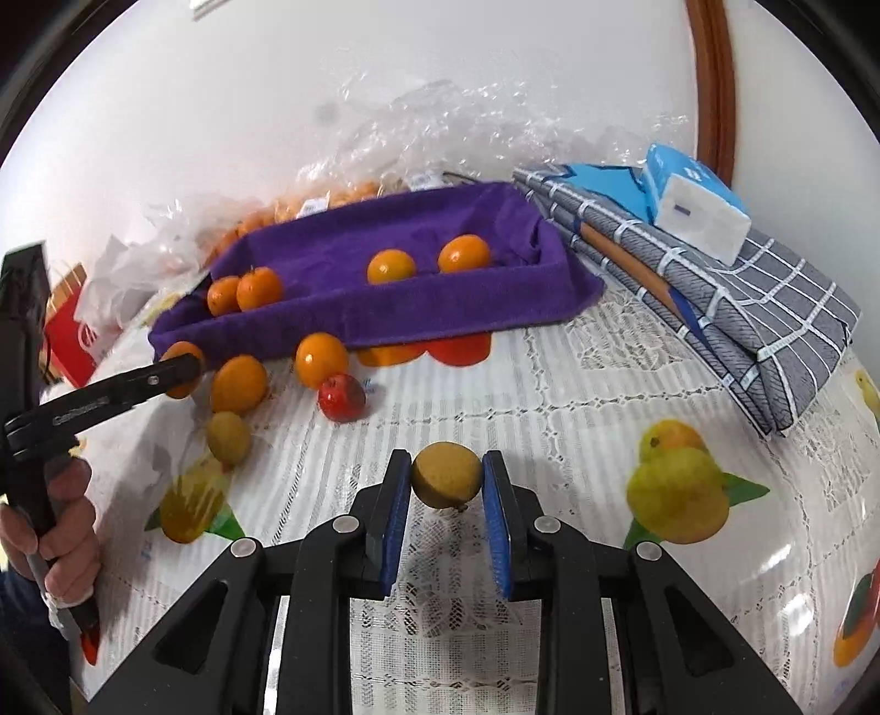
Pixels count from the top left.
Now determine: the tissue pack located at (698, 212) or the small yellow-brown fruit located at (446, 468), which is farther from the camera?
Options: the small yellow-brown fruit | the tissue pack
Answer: the tissue pack
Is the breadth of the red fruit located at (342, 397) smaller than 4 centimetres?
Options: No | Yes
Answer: Yes
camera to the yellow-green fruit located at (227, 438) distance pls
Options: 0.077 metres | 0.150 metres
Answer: 0.150 metres
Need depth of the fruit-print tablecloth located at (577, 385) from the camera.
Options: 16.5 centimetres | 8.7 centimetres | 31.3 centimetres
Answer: 16.5 centimetres
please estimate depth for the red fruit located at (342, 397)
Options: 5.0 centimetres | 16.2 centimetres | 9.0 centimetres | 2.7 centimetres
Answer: 16.2 centimetres
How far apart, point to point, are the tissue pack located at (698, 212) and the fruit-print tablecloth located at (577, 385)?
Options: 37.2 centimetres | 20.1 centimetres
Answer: 20.1 centimetres
